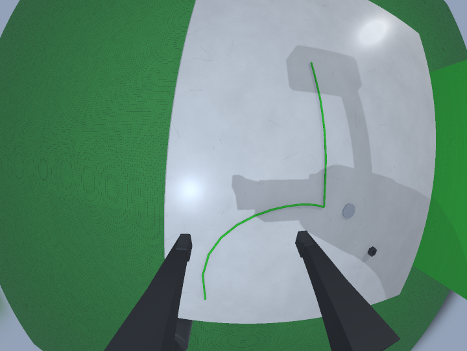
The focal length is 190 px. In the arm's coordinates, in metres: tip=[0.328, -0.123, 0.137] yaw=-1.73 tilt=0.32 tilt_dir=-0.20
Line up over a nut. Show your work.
Nut: pixel (371, 251)
Spot straight below the gripper: (235, 199)
Error right in the image ≈ 0.249 m
Error up in the image ≈ -0.108 m
Image right, in the arm's axes = (cos(yaw), sin(yaw)) = (cos(-1.73), sin(-1.73)) = (-0.159, -0.987)
Image up, in the arm's axes = (-sin(yaw), cos(yaw)) = (0.987, -0.159)
Move = error right * image right + error up * image up = 0.249 * (-0.159, -0.987) + (-0.108) * (0.987, -0.159) = (-0.146, -0.229) m
New position = tip + move = (0.328, -0.123) + (-0.146, -0.229) = (0.182, -0.352) m
Length of the move = sqrt((-0.146)^2 + (-0.229)^2) = 0.272 m
Already lined up (within 0.02 m)? 0.272 >= 0.02, so no
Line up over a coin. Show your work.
Coin: pixel (349, 210)
Spot straight below the gripper: (235, 199)
Error right in the image ≈ 0.181 m
Error up in the image ≈ -0.025 m
Image right, in the arm's axes = (cos(yaw), sin(yaw)) = (cos(-1.73), sin(-1.73)) = (-0.159, -0.987)
Image up, in the arm's axes = (-sin(yaw), cos(yaw)) = (0.987, -0.159)
Move = error right * image right + error up * image up = 0.181 * (-0.159, -0.987) + (-0.025) * (0.987, -0.159) = (-0.053, -0.175) m
New position = tip + move = (0.328, -0.123) + (-0.053, -0.175) = (0.275, -0.298) m
Length of the move = sqrt((-0.053)^2 + (-0.175)^2) = 0.183 m
Already lined up (within 0.02 m)? 0.183 >= 0.02, so no
